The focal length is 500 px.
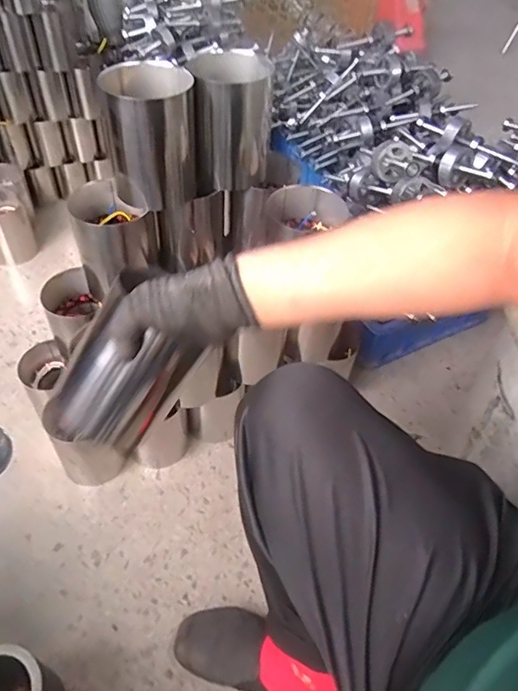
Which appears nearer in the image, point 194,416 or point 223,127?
point 223,127

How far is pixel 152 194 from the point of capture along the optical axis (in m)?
0.716

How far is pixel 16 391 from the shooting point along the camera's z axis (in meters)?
1.054

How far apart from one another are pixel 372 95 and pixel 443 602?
1211mm

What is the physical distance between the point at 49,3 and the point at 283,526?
1.299 m

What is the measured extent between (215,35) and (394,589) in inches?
55.76

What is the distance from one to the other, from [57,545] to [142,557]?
14.6cm

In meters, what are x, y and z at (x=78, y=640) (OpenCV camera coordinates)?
(-0.273, 0.444, 0.775)

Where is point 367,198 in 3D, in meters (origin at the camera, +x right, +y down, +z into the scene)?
(0.224, -0.304, 1.029)

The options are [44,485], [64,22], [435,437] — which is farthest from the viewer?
[64,22]

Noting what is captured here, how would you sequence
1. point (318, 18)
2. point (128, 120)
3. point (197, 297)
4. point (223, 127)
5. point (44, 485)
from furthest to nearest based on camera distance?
point (318, 18)
point (44, 485)
point (223, 127)
point (128, 120)
point (197, 297)

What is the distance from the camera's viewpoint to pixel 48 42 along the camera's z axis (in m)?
1.188

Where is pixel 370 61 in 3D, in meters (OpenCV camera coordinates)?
(0.285, -0.728, 1.267)

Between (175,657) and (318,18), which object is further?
(318,18)

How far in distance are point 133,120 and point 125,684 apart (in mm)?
785

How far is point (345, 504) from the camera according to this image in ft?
1.474

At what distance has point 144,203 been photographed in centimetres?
71.9

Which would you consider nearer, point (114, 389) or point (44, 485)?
point (114, 389)

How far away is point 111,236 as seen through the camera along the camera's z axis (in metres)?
0.718

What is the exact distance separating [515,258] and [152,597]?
2.436 ft

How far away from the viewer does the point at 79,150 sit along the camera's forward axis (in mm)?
1407

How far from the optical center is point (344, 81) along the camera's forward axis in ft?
4.353

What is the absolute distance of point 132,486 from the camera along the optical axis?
94.4 centimetres
